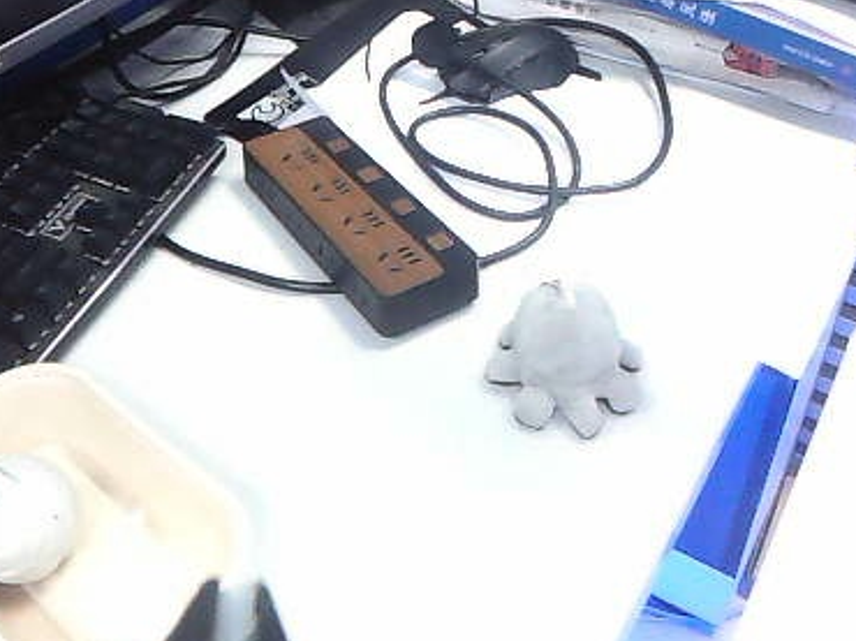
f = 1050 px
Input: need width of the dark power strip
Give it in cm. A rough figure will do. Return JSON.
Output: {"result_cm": 7}
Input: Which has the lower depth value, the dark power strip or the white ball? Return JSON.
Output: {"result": "white ball"}
